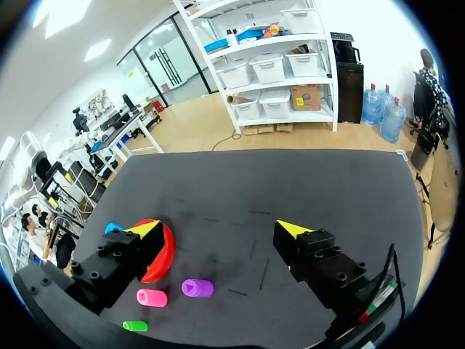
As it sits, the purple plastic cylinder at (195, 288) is 0.056 m tall.
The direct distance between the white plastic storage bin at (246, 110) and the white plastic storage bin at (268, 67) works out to 0.520 m.
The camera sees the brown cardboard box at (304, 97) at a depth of 1.225 m.
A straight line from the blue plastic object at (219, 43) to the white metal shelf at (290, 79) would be 0.680 m long.
